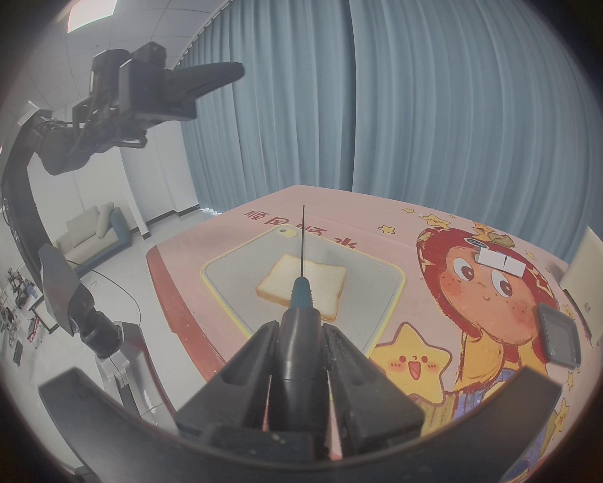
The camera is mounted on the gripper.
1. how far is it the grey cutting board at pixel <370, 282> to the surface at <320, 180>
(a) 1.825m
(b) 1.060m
(b) 1.060m
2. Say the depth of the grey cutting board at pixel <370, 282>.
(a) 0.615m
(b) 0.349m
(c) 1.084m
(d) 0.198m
(d) 0.198m
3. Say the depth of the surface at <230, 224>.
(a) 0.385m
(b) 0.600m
(a) 0.385m
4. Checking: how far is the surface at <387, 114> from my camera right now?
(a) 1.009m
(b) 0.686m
(b) 0.686m
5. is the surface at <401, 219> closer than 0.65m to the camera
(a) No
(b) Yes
(b) Yes
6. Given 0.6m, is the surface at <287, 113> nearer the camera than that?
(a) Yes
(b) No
(b) No
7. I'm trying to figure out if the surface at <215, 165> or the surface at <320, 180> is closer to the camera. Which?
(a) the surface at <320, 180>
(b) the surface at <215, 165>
(a) the surface at <320, 180>
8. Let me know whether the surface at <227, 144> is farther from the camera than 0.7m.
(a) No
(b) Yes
(b) Yes
